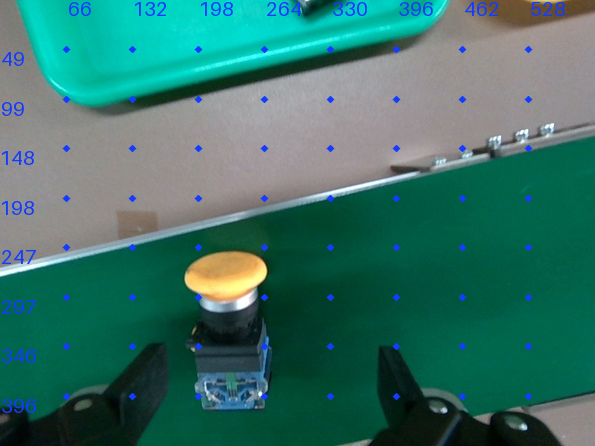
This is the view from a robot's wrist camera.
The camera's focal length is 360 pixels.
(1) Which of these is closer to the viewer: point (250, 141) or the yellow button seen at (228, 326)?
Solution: yellow button seen at (228, 326)
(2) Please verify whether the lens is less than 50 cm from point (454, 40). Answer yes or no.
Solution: yes
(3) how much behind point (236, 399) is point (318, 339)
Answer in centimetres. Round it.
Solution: 3
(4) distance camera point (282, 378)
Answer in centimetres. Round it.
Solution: 21
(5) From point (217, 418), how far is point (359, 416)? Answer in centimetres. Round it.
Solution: 8
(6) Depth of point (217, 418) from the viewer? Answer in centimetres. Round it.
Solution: 21
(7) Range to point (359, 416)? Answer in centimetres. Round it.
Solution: 21
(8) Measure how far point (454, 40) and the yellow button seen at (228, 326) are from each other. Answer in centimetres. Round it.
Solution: 23
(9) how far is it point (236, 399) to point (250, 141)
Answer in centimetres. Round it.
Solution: 16
